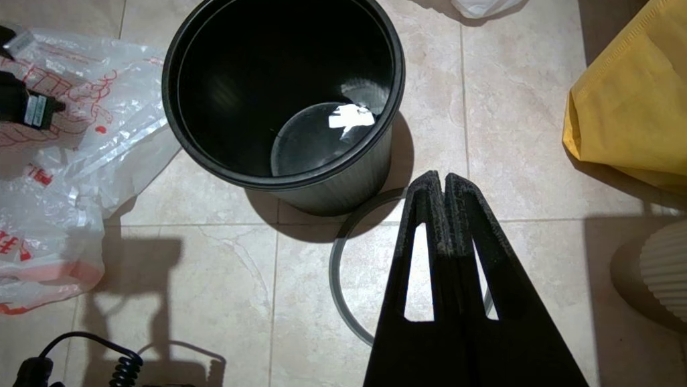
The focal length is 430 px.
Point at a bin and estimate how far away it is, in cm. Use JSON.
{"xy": [247, 61], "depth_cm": 55.9}
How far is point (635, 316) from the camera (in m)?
0.637
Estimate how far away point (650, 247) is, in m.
0.547
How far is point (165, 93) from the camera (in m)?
0.452
